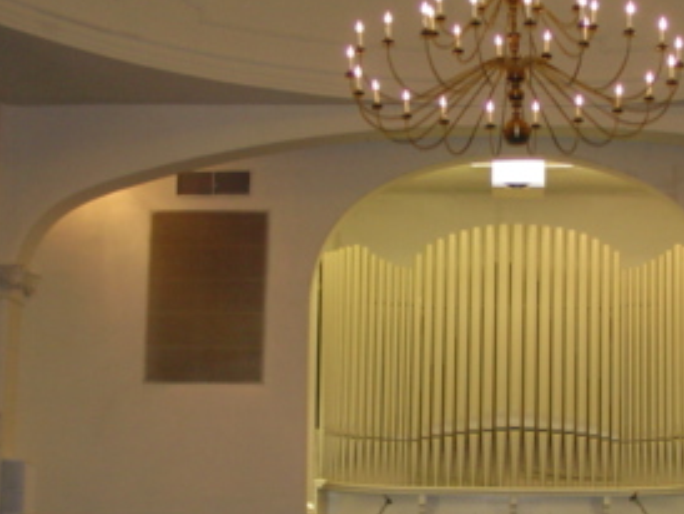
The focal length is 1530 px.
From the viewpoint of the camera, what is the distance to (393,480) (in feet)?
57.8

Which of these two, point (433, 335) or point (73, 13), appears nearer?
point (73, 13)

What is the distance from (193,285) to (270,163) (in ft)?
5.09

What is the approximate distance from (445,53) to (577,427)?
4.96 meters

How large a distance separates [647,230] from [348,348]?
13.1 feet

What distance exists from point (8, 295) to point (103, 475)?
2.18 metres

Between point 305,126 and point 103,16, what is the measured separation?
218 centimetres

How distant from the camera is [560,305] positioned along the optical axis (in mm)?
17864

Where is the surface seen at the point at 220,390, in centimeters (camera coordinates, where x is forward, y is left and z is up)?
(1628, 127, -141)

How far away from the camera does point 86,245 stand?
1673 centimetres

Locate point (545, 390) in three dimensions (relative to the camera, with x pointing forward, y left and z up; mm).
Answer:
(17535, -2350, -1542)

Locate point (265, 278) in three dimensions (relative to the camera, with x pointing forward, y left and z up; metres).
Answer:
(16.42, 0.80, -0.23)

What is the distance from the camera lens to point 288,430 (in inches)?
632

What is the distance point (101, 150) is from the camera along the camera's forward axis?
15355 mm

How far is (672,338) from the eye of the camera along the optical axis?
1738 cm

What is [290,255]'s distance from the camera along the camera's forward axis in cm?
1642

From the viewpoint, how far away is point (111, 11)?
1414 centimetres

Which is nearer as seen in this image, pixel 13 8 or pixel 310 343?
pixel 13 8

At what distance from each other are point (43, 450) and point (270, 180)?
370 centimetres

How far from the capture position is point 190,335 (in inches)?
648
